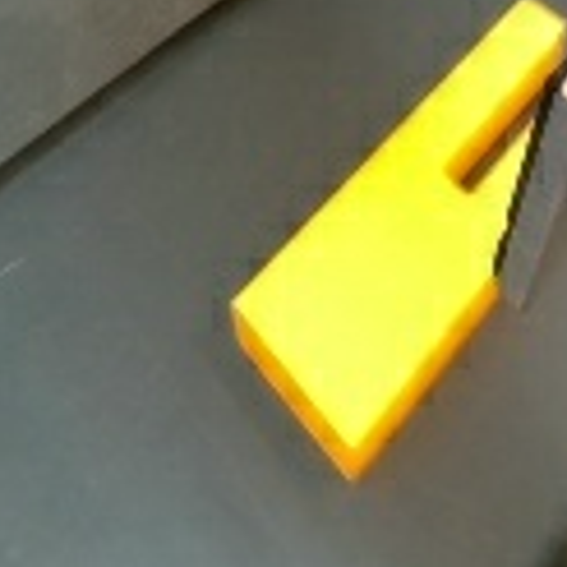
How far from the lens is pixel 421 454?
0.220m

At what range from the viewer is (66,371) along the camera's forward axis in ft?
0.794

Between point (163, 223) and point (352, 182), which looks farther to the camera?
point (163, 223)

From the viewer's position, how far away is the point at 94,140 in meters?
0.286

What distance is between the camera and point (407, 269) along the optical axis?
0.737ft

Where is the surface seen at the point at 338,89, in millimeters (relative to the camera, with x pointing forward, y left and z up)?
(288, -22, 59)

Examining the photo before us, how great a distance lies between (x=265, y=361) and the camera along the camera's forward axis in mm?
228

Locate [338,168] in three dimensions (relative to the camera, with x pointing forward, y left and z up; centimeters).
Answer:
(27.0, -2.1, 3.3)

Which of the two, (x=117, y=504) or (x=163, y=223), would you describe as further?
(x=163, y=223)

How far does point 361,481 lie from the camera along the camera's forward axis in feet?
0.716

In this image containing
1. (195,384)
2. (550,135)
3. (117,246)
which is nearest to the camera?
(550,135)

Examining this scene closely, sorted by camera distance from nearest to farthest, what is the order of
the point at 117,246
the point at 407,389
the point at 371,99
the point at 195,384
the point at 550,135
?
the point at 550,135, the point at 407,389, the point at 195,384, the point at 117,246, the point at 371,99

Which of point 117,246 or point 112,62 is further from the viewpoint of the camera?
point 112,62

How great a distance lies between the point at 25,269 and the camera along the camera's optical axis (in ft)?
0.858

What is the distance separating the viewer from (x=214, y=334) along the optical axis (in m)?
0.244

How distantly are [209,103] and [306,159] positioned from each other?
46 millimetres

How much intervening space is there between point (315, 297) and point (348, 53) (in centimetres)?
10.6

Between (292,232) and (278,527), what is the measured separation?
8.1 centimetres

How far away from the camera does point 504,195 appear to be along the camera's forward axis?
0.233 meters

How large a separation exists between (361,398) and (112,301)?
0.312ft

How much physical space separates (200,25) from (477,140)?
128mm

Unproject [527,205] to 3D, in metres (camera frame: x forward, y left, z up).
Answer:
(0.122, -0.042, 0.010)

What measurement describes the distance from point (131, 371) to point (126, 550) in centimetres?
4.5
